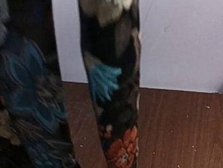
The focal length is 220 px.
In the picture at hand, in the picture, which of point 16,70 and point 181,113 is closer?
point 16,70

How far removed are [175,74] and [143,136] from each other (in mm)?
268

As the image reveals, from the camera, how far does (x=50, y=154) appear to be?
94mm

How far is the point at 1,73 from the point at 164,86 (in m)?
0.660

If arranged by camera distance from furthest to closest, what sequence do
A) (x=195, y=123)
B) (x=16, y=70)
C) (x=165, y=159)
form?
(x=195, y=123), (x=165, y=159), (x=16, y=70)

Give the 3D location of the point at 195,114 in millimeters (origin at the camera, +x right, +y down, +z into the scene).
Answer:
(209, 77, 515)

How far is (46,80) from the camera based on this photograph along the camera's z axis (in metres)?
0.076

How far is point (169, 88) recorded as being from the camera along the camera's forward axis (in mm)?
696

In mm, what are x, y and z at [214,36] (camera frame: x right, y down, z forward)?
(288, -137, 560)

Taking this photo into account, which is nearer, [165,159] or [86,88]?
[165,159]

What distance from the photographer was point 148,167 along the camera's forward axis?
1.339 feet

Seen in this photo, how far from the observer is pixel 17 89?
0.252ft

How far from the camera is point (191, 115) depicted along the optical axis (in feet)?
1.696

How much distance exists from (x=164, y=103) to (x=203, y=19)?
0.840 ft

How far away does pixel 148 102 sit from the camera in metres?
0.583

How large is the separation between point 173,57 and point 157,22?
11.8 centimetres

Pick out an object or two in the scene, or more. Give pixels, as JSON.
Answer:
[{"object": "narrow strand", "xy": [109, 56]}]

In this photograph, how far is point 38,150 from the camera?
94 mm
